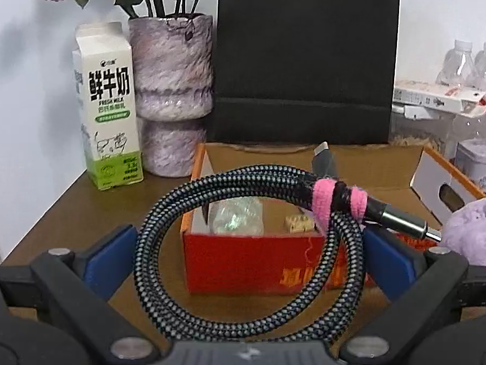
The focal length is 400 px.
[INFO] the vase est. width: 11.1 centimetres.
[INFO] estimated 3D distance, the milk carton at (101,57) to the vase at (173,74): 10.3 centimetres.
[INFO] the milk carton depth (from camera): 51.2 centimetres.
